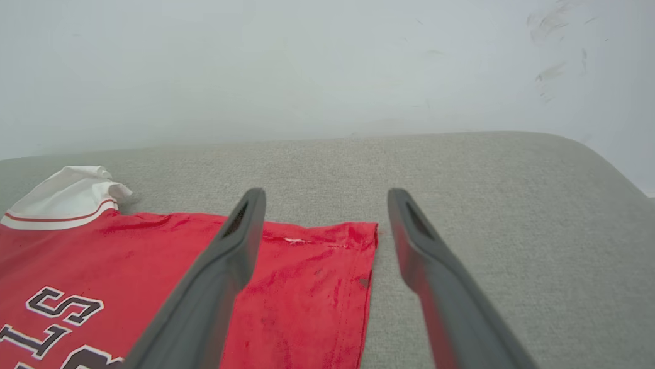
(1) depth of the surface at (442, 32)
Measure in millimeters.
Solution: I'd say 504 mm.
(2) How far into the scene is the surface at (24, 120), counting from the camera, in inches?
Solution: Estimated at 26.6 in.
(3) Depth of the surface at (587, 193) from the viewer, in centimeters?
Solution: It's 32.2 cm away.
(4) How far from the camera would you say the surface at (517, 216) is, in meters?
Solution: It's roughly 0.297 m from the lens.
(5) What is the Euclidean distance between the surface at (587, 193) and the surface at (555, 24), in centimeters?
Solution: Straight line: 32.5 cm.
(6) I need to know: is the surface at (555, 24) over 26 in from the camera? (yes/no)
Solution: No
